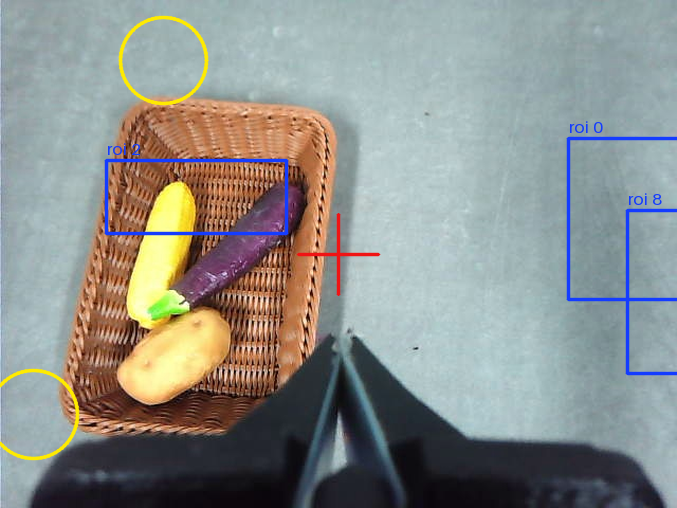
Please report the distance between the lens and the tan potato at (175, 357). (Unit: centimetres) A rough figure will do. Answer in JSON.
{"value_cm": 37}
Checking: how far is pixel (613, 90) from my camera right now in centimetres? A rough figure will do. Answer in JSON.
{"value_cm": 52}
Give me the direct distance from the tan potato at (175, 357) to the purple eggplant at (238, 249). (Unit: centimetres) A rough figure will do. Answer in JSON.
{"value_cm": 10}
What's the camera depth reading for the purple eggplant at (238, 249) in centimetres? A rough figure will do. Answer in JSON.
{"value_cm": 40}
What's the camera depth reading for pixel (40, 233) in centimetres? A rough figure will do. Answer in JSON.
{"value_cm": 46}
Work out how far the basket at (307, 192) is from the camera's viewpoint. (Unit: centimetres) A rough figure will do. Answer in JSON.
{"value_cm": 45}
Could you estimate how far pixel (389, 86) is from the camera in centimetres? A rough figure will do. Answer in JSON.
{"value_cm": 51}
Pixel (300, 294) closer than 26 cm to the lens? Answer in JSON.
{"value": false}
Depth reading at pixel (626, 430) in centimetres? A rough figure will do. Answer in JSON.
{"value_cm": 43}
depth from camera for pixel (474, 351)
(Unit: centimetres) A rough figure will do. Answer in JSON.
{"value_cm": 44}
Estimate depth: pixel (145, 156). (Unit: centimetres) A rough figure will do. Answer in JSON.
{"value_cm": 44}
